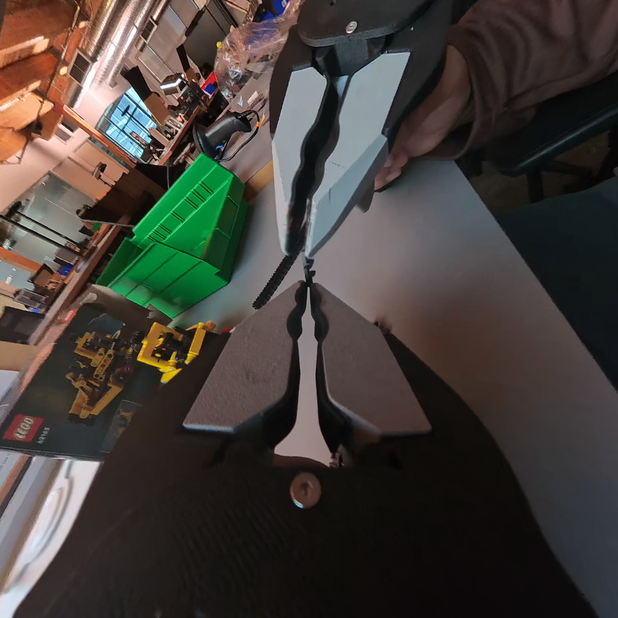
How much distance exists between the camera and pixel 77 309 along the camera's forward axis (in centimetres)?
28.2

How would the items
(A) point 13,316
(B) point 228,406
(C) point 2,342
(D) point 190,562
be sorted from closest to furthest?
(D) point 190,562
(B) point 228,406
(C) point 2,342
(A) point 13,316

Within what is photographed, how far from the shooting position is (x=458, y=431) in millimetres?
64

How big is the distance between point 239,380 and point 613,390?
0.449 ft

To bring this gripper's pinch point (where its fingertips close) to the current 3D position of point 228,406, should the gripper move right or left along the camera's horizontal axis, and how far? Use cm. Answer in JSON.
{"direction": "left", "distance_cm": 2.1}

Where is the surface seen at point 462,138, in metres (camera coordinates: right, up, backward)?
(0.120, 0.133, -0.202)

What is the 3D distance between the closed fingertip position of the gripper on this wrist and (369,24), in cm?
12.8

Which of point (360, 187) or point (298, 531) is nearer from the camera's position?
point (298, 531)

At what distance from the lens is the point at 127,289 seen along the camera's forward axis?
1.172 feet

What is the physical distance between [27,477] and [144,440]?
1.079ft

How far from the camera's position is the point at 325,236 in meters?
0.13

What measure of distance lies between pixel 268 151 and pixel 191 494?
519 mm

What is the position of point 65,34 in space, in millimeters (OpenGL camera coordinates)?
(-4600, 5183, -4898)

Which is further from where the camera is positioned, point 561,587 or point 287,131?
point 287,131

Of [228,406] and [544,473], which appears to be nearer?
[228,406]

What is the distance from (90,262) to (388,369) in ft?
6.93

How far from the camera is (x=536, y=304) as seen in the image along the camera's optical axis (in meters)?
0.12

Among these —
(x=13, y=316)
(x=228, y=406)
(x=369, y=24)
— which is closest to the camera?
(x=228, y=406)

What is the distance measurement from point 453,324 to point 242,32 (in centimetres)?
71.3

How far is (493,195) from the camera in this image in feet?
3.10

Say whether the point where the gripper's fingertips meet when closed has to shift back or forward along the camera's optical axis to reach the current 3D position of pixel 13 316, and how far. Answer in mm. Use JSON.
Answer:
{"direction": "forward", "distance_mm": 1726}

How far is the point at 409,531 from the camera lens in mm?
45

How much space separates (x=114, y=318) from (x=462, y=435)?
1.168ft

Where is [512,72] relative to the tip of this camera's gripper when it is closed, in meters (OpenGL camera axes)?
(0.135, 0.141, -0.019)

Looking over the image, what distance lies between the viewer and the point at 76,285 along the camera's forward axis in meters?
1.53

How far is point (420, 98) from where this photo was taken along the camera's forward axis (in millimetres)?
119

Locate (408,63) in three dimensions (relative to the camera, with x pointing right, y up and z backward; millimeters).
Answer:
(45, 112, -118)
